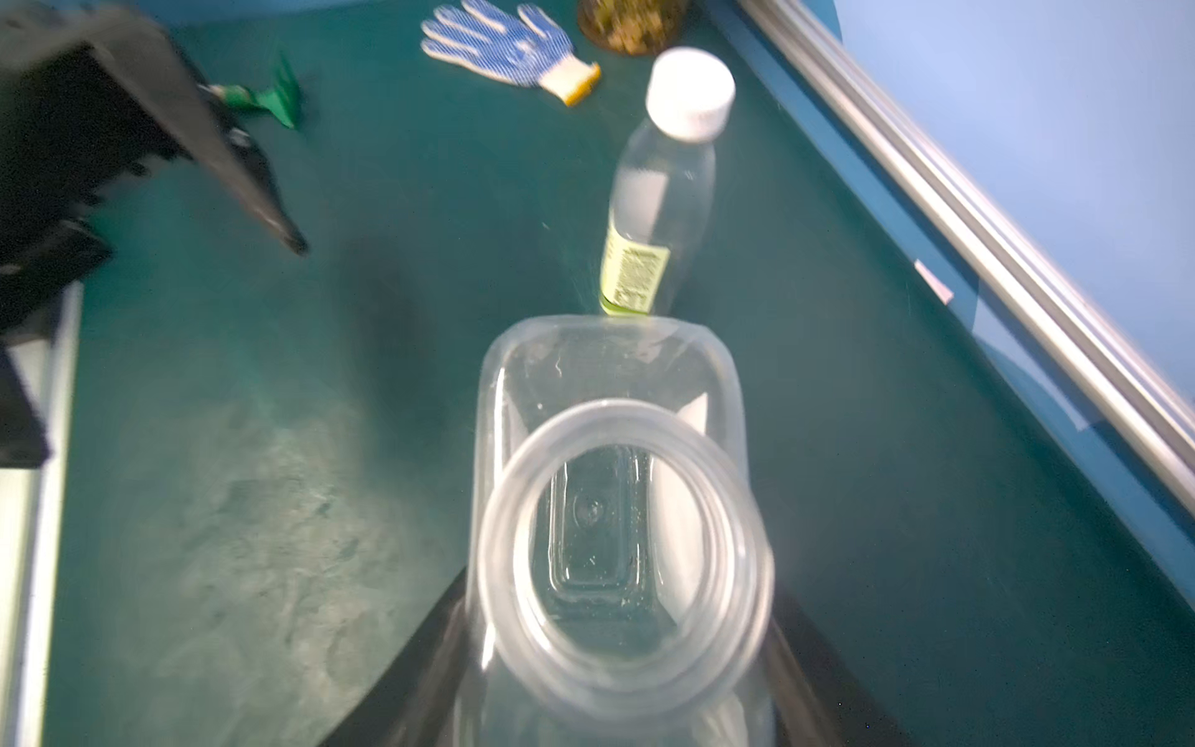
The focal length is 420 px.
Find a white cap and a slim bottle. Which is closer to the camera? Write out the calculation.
White cap: at (691, 86), depth: about 20.4 cm
Slim bottle: at (661, 198), depth: about 24.1 cm
Comparison: 20.4 < 24.1
Closer to the camera: white cap
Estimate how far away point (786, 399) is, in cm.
35.9
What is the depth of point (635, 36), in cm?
53.4
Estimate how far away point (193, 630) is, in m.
0.256
